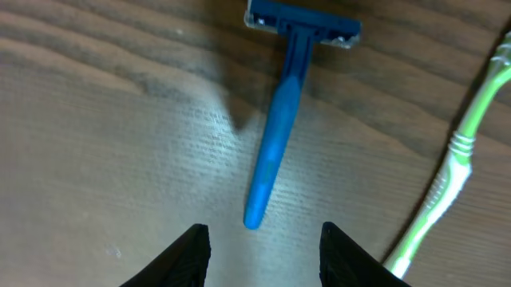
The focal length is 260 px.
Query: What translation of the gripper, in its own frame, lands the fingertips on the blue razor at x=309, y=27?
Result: right: 19 mm; up: 69 mm; forward: 30 mm
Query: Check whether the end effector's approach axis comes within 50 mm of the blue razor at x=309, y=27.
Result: no
